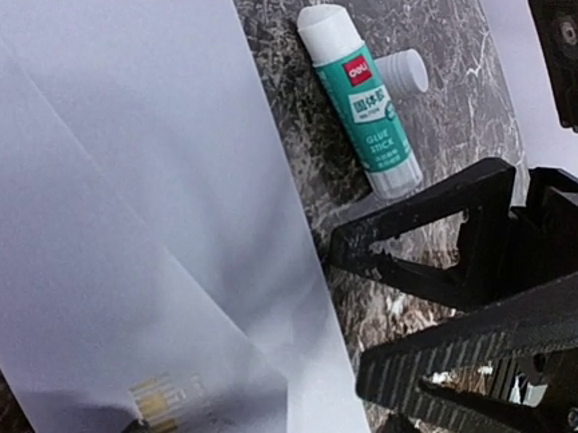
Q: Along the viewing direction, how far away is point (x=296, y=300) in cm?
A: Around 15.8cm.
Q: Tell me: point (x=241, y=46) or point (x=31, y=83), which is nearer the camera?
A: Point (x=31, y=83).
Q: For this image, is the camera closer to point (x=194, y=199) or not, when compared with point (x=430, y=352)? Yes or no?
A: No.
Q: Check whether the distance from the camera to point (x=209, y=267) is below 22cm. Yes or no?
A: Yes.
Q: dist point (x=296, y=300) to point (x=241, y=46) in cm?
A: Around 8.9cm.
